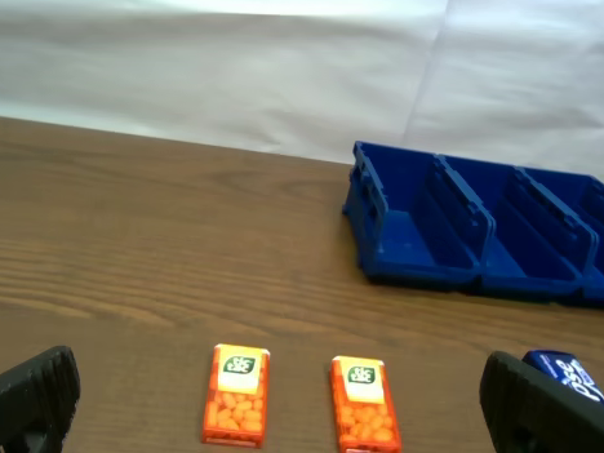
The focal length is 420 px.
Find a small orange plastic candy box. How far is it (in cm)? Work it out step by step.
Position in the image: (238, 386)
Edges: (208, 392), (266, 398)
Apparent size = sqrt((266 - 208)**2 + (398 - 392)**2) = 58 px
True size ~ 3.7 cm
Depth = focal length * true size / apparent size = 420 * 3.7 / 58 = 26.8 cm
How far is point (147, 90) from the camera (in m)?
0.576
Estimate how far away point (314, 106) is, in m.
0.582
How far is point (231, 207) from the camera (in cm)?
47.7
